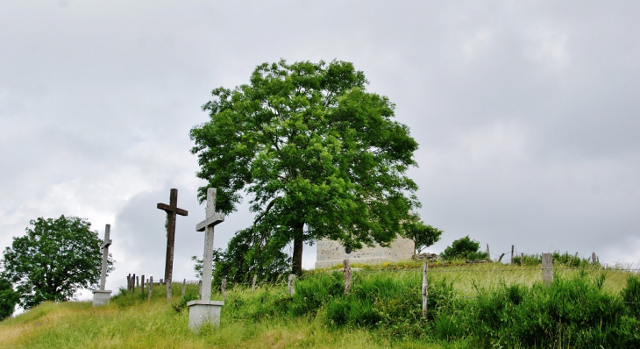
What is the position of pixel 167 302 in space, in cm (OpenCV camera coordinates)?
(-576, 481, 1948)

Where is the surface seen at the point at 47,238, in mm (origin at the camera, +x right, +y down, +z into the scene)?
(-20811, 4859, 39531)

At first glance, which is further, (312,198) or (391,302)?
(312,198)

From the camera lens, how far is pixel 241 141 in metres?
22.6

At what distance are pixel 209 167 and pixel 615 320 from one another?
18.2m

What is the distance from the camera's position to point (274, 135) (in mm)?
23078

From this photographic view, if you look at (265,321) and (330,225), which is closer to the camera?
(265,321)

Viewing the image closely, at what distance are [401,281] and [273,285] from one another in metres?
7.81

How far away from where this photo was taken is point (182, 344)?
1020 cm

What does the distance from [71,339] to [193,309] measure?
2.65 meters

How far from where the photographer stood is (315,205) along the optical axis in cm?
2131

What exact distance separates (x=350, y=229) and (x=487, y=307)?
12458 millimetres

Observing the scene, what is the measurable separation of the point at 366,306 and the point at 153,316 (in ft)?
19.5

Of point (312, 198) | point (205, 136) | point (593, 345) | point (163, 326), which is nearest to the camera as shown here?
point (593, 345)

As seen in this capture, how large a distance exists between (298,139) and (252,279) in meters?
6.20

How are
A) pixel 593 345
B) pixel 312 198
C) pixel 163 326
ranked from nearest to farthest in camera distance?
pixel 593 345 < pixel 163 326 < pixel 312 198

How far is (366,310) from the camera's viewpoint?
12.2 metres

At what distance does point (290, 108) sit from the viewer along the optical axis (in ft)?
75.3

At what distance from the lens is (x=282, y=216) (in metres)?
21.3

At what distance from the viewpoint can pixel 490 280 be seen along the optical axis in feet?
47.3

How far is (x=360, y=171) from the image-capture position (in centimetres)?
2394

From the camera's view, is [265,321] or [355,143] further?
[355,143]

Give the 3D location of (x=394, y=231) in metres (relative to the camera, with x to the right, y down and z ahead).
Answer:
(3.52, 2.69, 24.56)
